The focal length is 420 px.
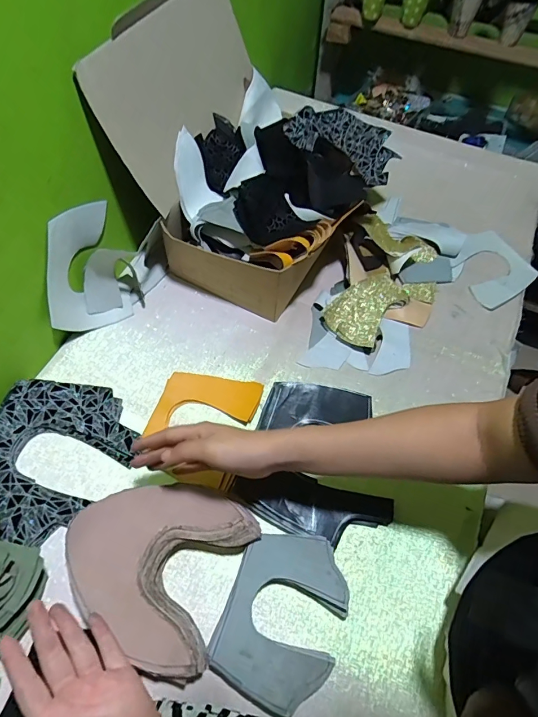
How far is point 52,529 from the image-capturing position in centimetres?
48.0

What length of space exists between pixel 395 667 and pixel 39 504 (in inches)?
16.73

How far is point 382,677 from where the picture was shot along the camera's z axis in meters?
0.43

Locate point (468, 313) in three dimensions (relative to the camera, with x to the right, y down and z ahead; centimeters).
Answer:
(30.9, -7.0, 65.3)

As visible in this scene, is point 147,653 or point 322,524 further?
point 322,524

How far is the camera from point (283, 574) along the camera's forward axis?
0.45 m

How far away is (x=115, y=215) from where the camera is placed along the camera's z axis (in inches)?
24.01

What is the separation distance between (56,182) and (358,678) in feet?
2.06

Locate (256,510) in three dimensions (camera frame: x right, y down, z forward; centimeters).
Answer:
(-1.5, 17.9, 49.4)

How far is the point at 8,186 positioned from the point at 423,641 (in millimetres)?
648

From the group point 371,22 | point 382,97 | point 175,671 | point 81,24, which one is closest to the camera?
point 175,671

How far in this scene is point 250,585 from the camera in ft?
1.47

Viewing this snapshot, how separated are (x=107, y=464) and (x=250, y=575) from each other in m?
0.22

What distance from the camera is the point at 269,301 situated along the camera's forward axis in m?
0.60

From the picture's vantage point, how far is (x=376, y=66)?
1088 millimetres

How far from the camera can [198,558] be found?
0.48m

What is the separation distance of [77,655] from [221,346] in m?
0.38

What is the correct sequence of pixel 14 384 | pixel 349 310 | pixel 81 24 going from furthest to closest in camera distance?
pixel 349 310 > pixel 14 384 > pixel 81 24

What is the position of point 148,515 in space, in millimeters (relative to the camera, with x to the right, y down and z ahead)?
(-132, 172, 460)

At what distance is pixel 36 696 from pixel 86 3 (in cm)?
63.4

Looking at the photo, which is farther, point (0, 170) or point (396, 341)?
point (396, 341)

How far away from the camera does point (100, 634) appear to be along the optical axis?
0.35m

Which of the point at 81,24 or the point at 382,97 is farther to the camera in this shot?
the point at 382,97
